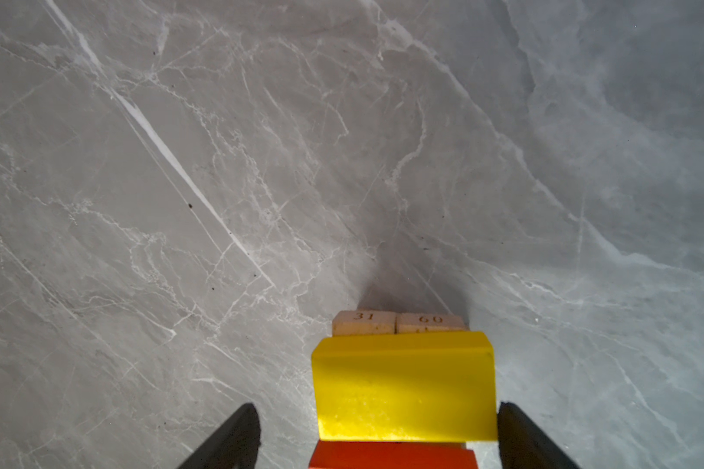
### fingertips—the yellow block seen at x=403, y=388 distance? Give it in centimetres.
1.3

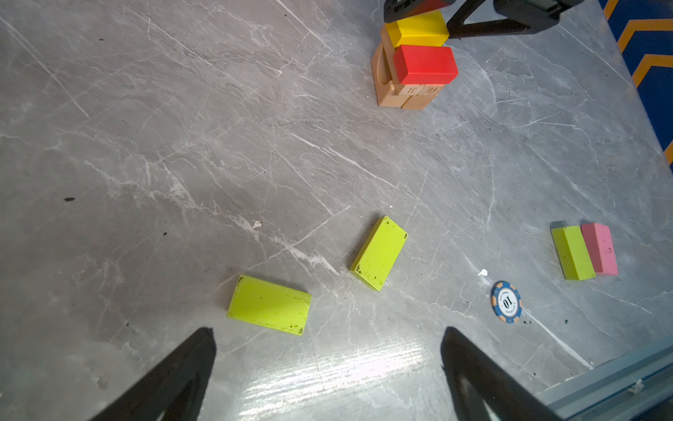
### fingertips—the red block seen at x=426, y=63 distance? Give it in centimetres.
24.0

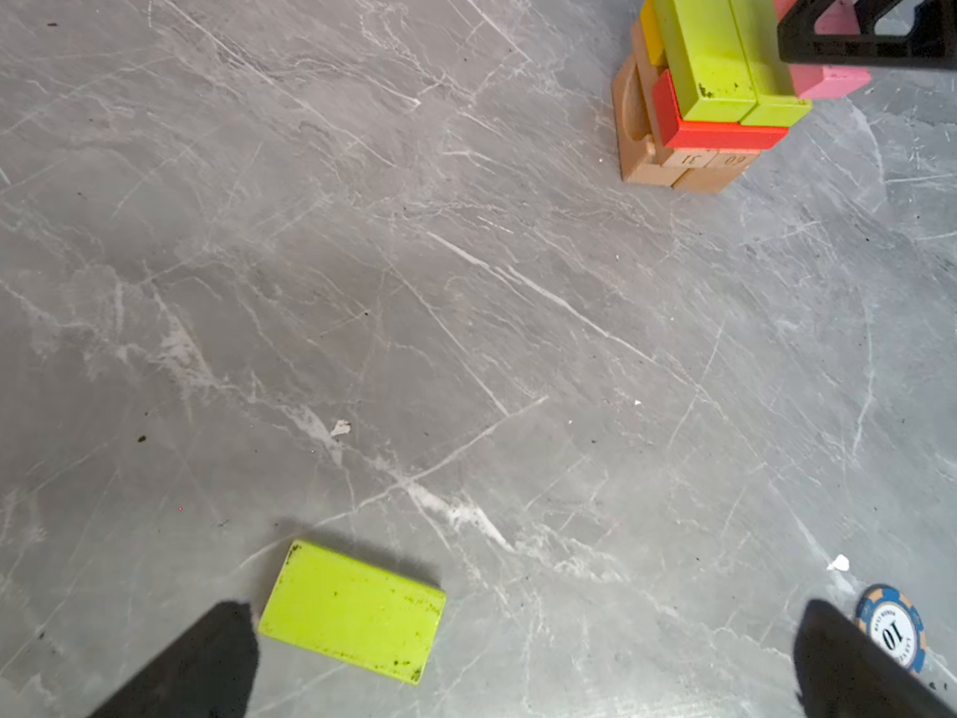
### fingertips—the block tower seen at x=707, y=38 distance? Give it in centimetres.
23.7

